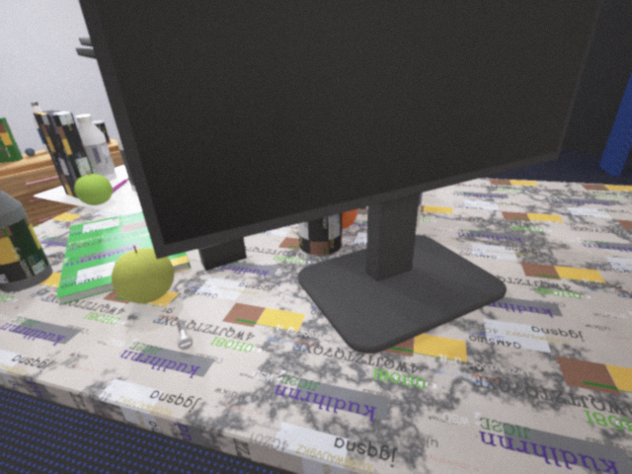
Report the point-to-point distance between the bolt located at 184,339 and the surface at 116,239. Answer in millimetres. 297 millimetres or so.
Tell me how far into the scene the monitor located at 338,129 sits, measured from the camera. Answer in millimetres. About 321 millimetres from the camera.
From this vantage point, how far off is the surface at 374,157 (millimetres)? The surface at 374,157 sits about 352 millimetres away.
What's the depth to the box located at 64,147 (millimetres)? The box located at 64,147 sits about 702 millimetres away.
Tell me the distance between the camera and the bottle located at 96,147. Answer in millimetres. About 831 millimetres.
